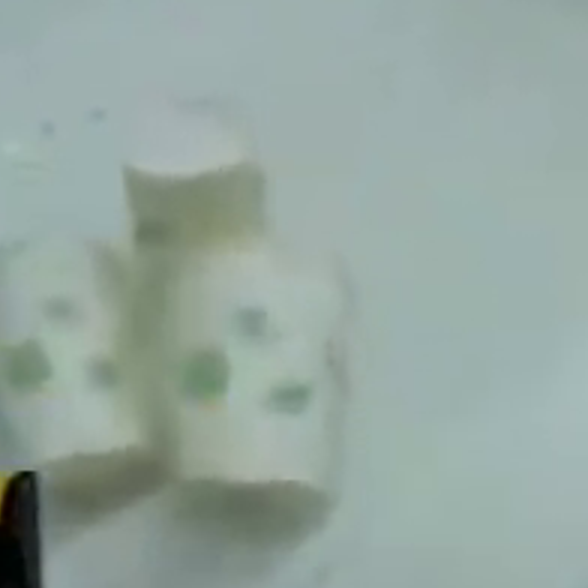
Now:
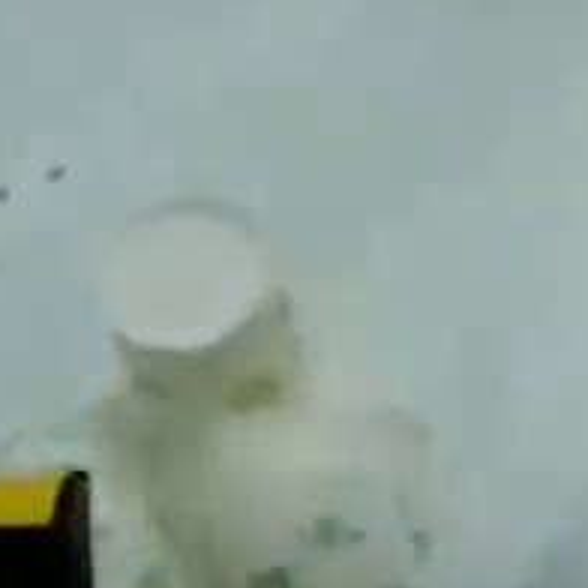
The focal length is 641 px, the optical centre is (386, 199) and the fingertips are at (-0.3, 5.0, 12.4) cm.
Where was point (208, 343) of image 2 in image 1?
[198, 183]
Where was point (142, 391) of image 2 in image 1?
[144, 241]
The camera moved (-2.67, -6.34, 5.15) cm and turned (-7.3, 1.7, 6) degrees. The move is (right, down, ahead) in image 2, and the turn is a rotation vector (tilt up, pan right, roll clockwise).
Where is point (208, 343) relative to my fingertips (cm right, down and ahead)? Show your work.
In image 1: (198, 183)
Lens distortion: small
Without the rotation = (198, 183) rotated by (7.3, -1.7, -6) degrees = (170, 121)
Disparity in y = 121 - 343 = -222 px
Pixels from centre = 121 - 199 = -78 px
Depth = (focal length * move down - pixels from centre * move ahead) / disparity = (641 * (-6.34) - (-78) * 5.15) / (-222) = (-4063.94 - (-401.7)) / (-222) = -3662.24 / (-222) = 16.5 cm
Right of the camera: about -4.8 cm
Down from the camera: about 3.9 cm
From the fingertips = (right, down, depth) - fingertips = (-4.8, 3.9, 16.5) - (-0.3, 5.0, 12.4) = (-4.5, -1.1, 4.1) cm
Between the fingers? no
